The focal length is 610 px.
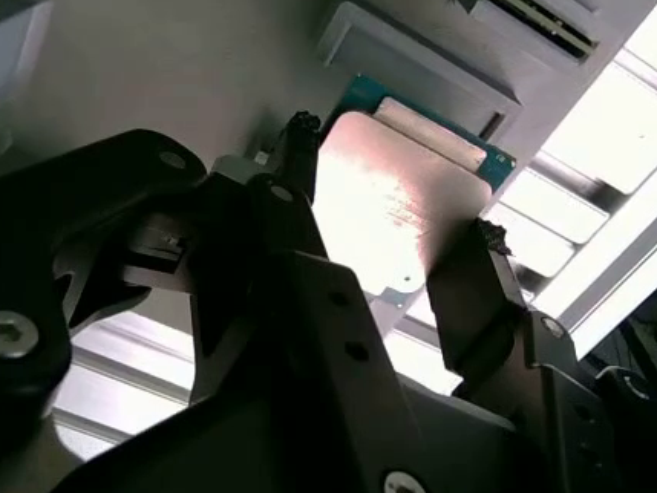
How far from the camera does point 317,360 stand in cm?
7.5

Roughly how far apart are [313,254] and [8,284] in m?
0.043

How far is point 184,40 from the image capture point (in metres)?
0.169

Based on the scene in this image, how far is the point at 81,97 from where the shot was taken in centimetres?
17.9

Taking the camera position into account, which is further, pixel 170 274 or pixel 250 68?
pixel 250 68

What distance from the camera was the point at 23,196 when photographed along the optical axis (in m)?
0.084

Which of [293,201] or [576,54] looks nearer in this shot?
[293,201]

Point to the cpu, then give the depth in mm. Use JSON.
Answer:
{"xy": [394, 204], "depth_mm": 143}

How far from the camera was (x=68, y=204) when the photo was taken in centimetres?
8.7

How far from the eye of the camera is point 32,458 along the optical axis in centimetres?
6.4

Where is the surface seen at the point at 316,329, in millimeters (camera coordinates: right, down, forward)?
(-2, 11, 79)

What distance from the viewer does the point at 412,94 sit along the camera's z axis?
0.163 metres

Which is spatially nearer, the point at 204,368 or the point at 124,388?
the point at 204,368

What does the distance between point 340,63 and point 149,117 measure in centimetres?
6.2

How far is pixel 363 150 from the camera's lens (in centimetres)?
13.6

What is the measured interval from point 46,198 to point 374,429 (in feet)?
0.182

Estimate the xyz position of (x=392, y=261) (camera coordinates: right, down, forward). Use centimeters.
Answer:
(1.6, 0.4, 15.3)

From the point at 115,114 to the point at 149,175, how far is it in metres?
0.092
